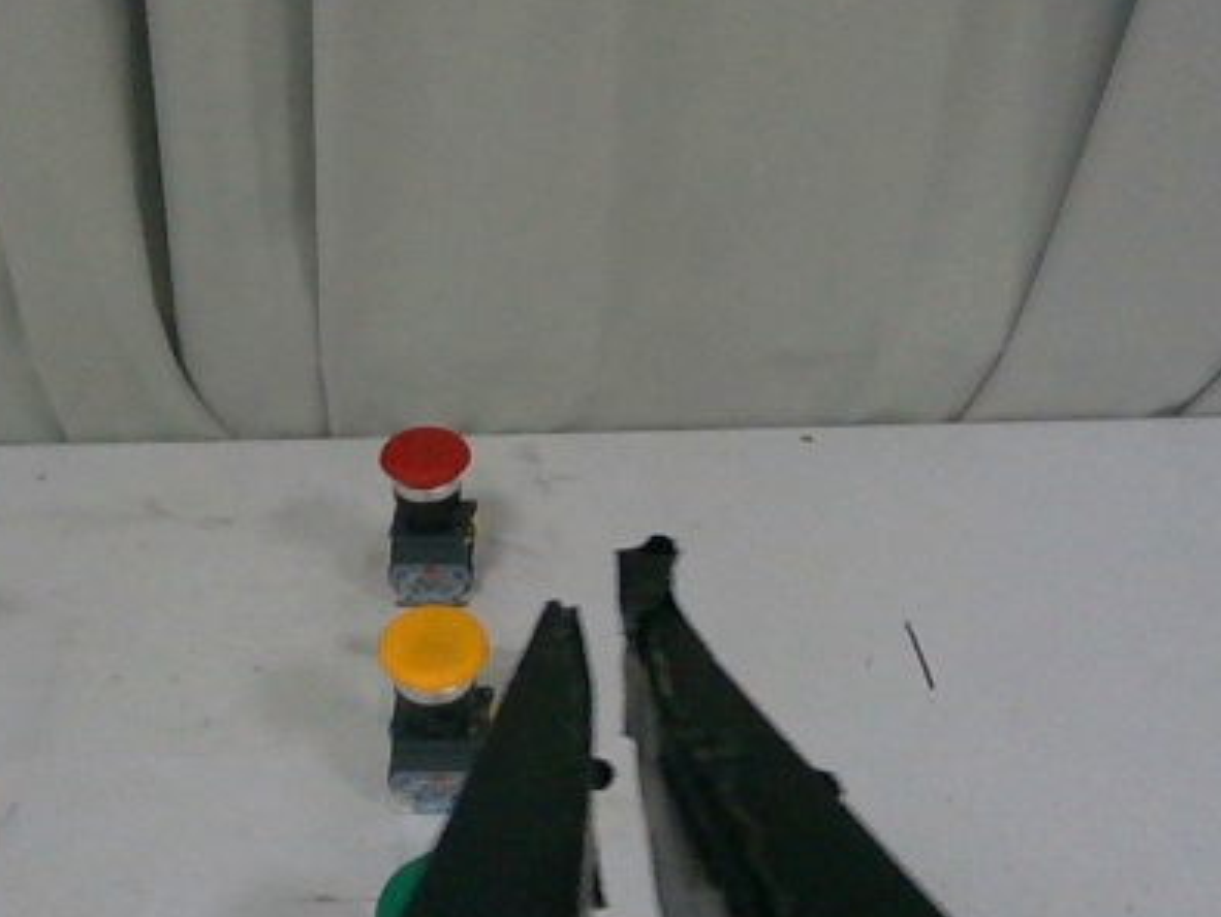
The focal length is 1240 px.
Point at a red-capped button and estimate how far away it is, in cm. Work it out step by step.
Position in the image: (429, 456)
Edge pixels: (379, 460), (469, 460)
Span in pixels = 469 − 379 = 90 px
True span ≈ 3.7 cm
Distance from the camera = focal length × true span / span in pixels = 1240 × 3.7 / 90 = 51.0 cm
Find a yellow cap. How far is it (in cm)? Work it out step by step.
Position in the image: (435, 642)
Edge pixels: (379, 655), (488, 655)
Span in pixels = 488 − 379 = 109 px
True span ≈ 3.7 cm
Distance from the camera = focal length × true span / span in pixels = 1240 × 3.7 / 109 = 42.1 cm
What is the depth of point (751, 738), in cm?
8.1
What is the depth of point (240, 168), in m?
0.547
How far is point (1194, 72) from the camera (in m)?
0.509
